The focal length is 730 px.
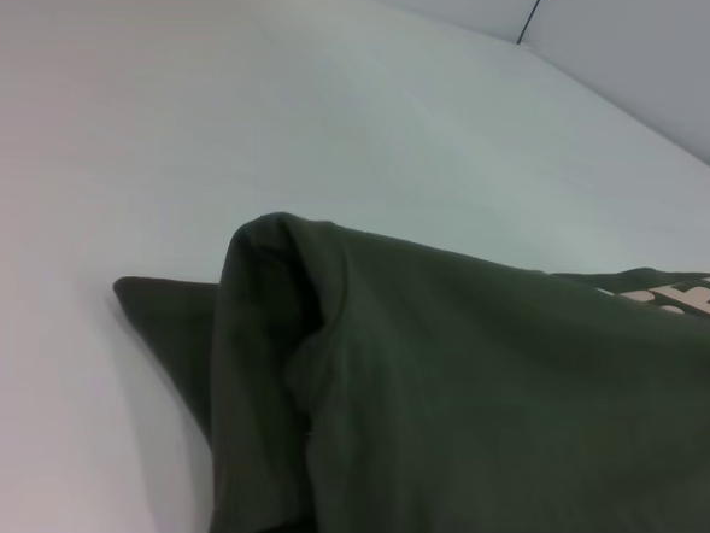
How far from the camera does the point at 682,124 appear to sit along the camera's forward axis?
0.953 m

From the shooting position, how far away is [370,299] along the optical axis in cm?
23.4

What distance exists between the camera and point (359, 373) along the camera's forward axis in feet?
0.687

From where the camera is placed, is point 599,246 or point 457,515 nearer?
point 457,515

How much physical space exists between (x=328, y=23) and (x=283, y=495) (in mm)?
677

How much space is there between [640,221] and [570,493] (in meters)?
0.398

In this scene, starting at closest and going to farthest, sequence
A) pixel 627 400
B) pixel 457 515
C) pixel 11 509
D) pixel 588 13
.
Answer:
1. pixel 11 509
2. pixel 457 515
3. pixel 627 400
4. pixel 588 13

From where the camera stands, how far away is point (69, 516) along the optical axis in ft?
0.607

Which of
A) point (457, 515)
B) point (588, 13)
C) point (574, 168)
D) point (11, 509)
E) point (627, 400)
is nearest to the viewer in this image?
point (11, 509)

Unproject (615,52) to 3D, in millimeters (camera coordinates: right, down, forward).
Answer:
(364, -300, 1034)

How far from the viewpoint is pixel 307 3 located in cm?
83.9

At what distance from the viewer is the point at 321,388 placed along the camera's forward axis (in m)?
0.210

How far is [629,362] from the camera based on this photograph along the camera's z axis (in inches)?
12.30

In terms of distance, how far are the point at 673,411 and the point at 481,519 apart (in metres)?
0.137

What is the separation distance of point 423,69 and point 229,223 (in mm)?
487

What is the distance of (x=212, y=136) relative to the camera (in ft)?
1.387

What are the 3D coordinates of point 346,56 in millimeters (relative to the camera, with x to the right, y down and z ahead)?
(-8, -201, 703)

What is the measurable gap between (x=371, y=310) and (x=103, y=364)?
0.087m

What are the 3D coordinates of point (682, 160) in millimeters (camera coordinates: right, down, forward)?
(389, -125, 877)

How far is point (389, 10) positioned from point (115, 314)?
2.741ft

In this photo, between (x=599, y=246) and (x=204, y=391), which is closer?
(x=204, y=391)

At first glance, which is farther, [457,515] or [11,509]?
[457,515]

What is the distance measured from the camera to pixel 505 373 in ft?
0.883
